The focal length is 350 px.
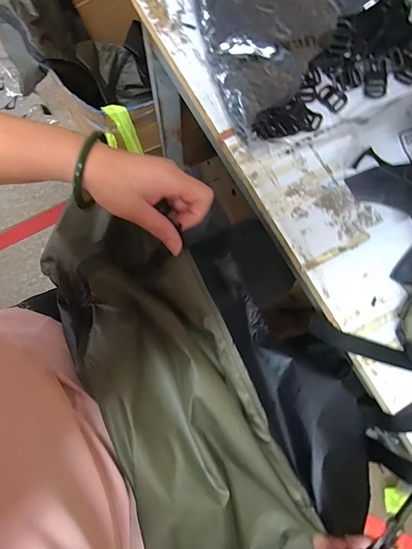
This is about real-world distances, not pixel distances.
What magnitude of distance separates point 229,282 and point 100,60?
884mm

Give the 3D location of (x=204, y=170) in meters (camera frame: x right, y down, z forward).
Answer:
(-0.007, -0.308, 1.022)

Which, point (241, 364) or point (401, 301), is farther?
point (401, 301)

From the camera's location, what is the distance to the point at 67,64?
75.0cm

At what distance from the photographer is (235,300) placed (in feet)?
1.47

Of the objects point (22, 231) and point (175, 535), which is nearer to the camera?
point (175, 535)

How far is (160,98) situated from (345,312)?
511 millimetres

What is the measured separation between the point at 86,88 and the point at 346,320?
2.453 feet

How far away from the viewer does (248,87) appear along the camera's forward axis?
40.9cm

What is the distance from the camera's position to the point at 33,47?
69.2 cm

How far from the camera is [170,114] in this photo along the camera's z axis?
2.303 ft

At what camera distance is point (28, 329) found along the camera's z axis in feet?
1.27

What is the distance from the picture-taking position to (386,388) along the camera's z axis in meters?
0.39

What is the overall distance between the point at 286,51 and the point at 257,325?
33.3 cm

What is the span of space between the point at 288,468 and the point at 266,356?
126mm

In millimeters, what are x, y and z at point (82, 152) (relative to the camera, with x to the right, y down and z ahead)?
(-108, -106, 295)

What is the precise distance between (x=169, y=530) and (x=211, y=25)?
0.54 m

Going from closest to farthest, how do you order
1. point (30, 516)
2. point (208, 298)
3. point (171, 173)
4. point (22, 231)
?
point (30, 516) < point (171, 173) < point (208, 298) < point (22, 231)

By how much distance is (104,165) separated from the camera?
11.62 inches

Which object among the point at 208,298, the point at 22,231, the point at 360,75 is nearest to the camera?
the point at 208,298

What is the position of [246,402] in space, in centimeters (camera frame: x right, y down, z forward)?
(3.7, 12.3, 34.8)

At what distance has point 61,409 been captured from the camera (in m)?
0.29

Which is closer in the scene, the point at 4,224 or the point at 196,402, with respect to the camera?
the point at 196,402
